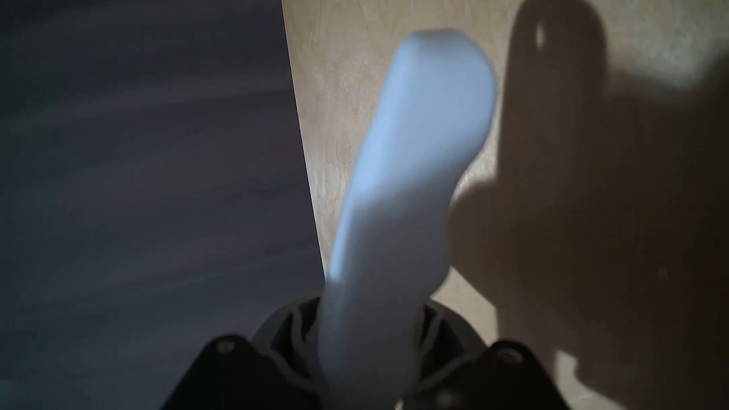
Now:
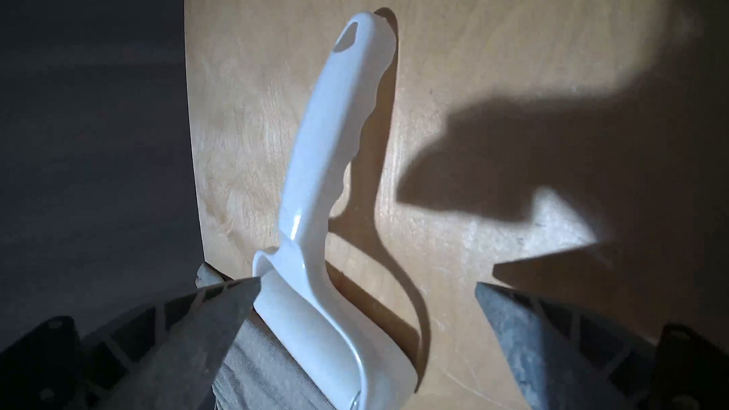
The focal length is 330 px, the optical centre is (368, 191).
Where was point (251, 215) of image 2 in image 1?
hidden
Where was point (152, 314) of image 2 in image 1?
on the gripper
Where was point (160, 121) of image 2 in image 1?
[281, 149]
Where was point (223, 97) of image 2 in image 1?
[349, 120]
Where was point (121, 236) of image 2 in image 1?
[249, 268]
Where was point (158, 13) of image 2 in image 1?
[266, 35]
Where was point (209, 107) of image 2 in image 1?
[329, 138]
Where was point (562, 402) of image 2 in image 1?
on the gripper
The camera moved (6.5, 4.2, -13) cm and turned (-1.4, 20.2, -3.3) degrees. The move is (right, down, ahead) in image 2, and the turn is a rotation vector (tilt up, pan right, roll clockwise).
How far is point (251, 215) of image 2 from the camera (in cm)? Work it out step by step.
In image 1: hidden, so can't triangulate
Estimated depth ≈ 30.4 cm
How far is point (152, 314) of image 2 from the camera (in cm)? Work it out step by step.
In image 1: it moves with the camera, so can't triangulate
Estimated depth ≈ 7.4 cm
